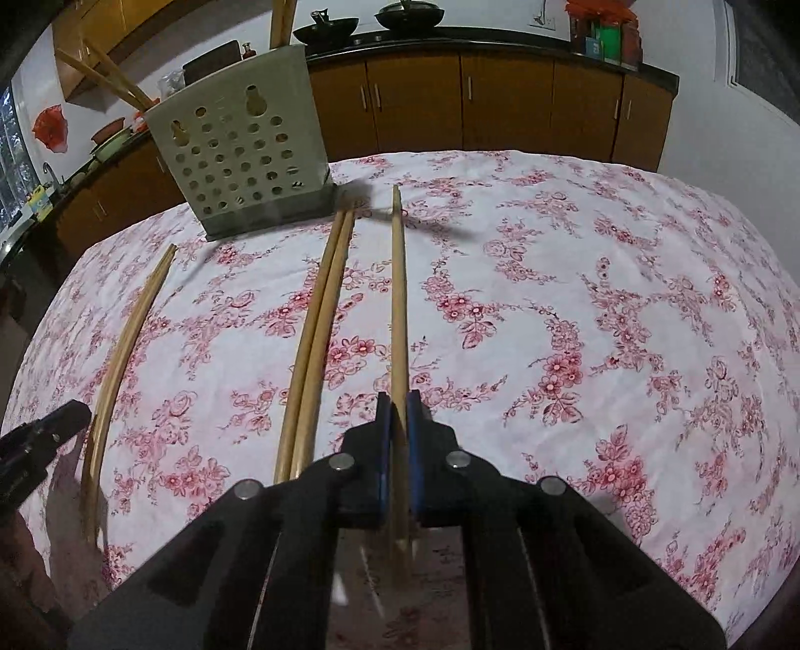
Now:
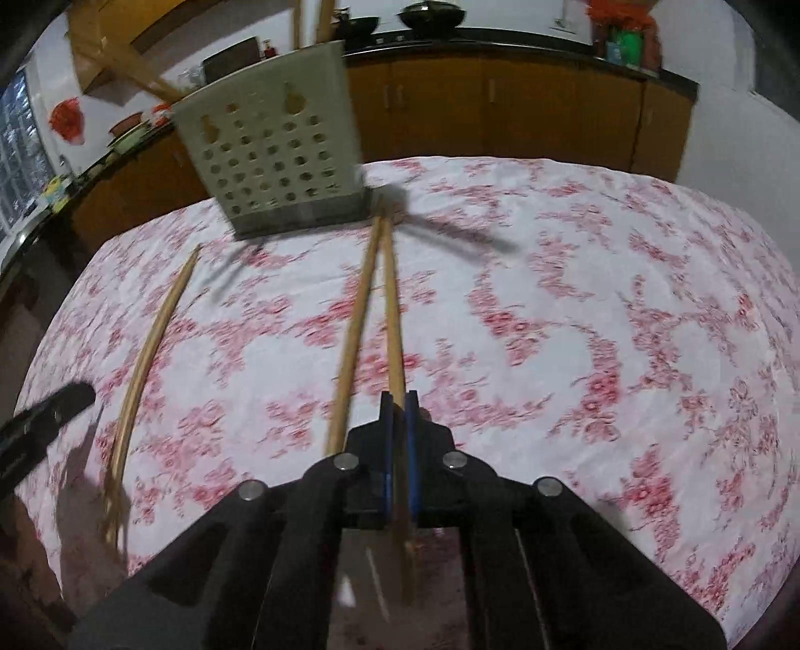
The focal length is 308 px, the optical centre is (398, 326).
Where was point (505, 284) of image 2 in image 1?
[462, 270]
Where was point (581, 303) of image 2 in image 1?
[541, 286]
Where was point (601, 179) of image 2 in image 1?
[570, 167]
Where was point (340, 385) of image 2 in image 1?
[296, 371]
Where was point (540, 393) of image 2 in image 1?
[495, 375]
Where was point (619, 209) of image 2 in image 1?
[586, 196]
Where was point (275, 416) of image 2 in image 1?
[237, 403]
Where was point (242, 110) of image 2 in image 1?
[210, 114]
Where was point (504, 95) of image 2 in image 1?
[482, 93]
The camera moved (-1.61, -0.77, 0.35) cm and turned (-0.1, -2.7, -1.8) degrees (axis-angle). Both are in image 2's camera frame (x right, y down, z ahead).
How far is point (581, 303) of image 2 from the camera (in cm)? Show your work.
Match in image 1: (541, 286)
Lens distortion: too large to triangulate
Depth by eye: about 16.2 cm
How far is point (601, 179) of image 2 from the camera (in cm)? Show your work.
Match in image 1: (570, 167)
Lens distortion: too large to triangulate
Depth by eye: about 26.2 cm
